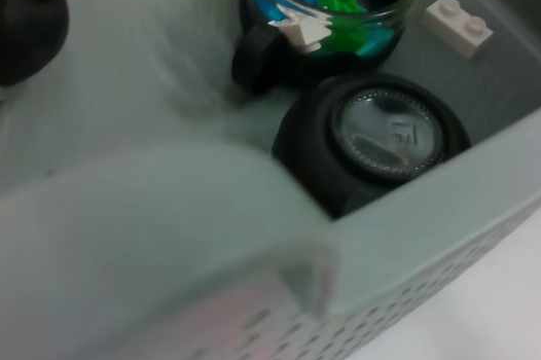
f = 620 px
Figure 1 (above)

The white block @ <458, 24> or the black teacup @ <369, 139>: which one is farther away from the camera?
the white block
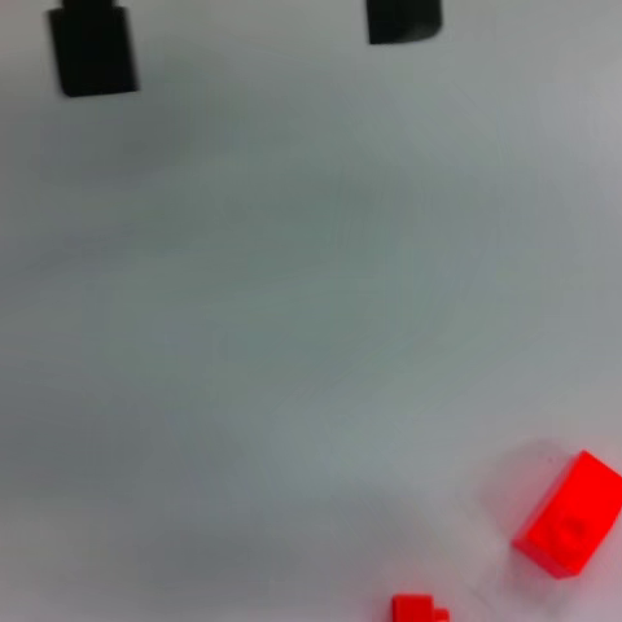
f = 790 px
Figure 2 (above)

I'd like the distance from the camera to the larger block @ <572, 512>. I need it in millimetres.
205 mm
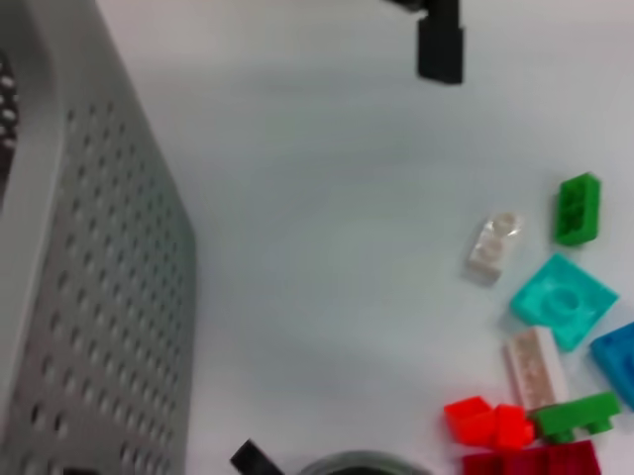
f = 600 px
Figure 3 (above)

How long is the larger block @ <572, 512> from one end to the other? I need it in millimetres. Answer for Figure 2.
32 mm
